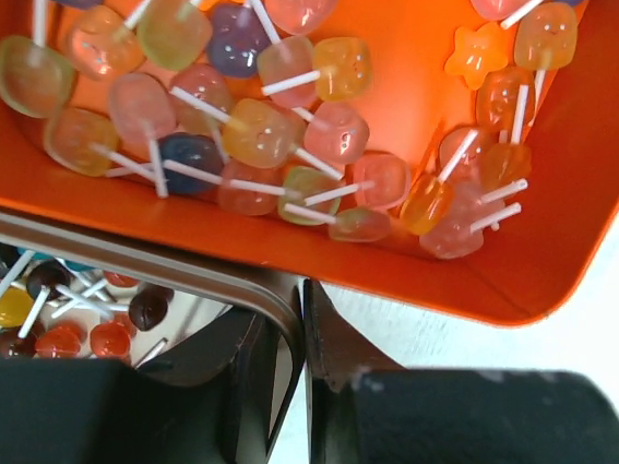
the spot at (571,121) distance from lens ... 14.6 cm
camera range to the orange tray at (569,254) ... 13.2 cm
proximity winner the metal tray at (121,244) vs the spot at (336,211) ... the metal tray at (121,244)
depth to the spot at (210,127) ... 14.9 cm
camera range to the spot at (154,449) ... 4.0 cm
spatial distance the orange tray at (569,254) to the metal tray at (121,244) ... 13.1 cm
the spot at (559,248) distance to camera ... 13.6 cm
